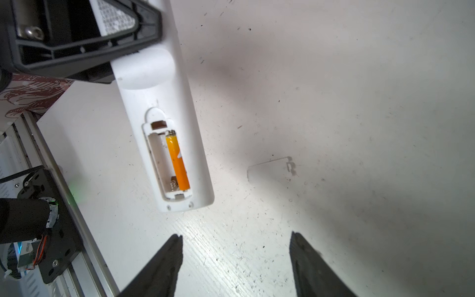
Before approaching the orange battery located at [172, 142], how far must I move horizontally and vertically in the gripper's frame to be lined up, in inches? Left 1.8 inches / up 1.3 inches
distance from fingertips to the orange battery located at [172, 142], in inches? About 3.0 inches
